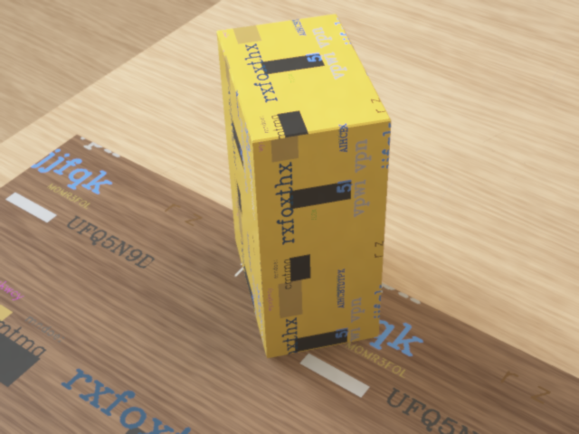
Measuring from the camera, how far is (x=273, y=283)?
1.509 ft

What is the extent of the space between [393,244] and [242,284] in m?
0.095

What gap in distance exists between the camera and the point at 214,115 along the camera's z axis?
0.663 m

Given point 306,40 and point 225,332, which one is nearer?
point 306,40

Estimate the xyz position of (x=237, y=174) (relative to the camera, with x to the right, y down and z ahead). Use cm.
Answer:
(-2.7, -2.2, 48.5)

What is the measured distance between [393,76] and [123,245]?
0.822ft

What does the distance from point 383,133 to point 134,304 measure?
19.6cm

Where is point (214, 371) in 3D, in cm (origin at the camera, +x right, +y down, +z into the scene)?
(-4.0, 8.2, 49.3)

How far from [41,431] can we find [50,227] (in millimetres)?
153

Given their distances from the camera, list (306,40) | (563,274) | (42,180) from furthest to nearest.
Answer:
(42,180) → (563,274) → (306,40)

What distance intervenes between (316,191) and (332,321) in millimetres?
93

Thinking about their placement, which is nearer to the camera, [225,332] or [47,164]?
[225,332]

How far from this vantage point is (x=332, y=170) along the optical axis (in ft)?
1.375

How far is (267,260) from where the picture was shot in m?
0.448

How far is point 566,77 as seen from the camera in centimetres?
68.6

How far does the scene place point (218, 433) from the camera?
0.464 meters

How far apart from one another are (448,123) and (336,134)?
0.261 meters

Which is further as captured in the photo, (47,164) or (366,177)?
(47,164)

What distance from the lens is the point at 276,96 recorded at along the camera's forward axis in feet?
1.385

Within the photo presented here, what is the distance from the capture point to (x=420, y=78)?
0.690 meters

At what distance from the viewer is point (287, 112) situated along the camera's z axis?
16.25 inches

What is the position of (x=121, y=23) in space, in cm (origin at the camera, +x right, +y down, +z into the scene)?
(-45.2, -52.2, 250.6)

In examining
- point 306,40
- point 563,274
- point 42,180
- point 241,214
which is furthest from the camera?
point 42,180
